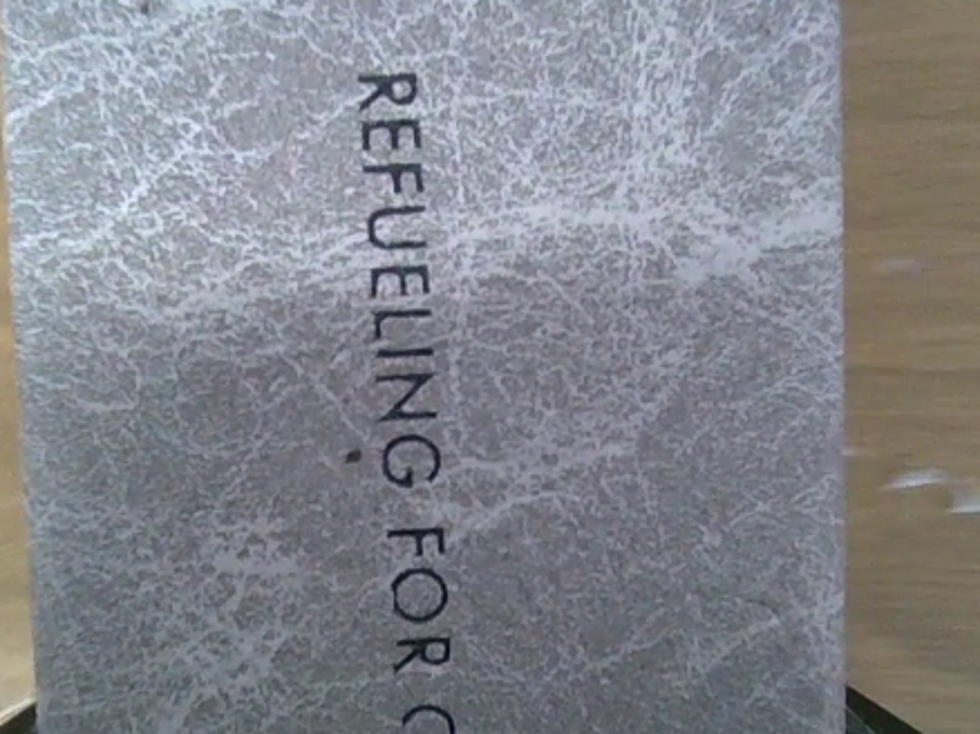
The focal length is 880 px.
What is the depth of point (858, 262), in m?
0.100
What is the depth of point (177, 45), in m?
0.065
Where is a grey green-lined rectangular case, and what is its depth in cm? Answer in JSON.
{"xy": [423, 189], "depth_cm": 6.6}
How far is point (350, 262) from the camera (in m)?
0.067
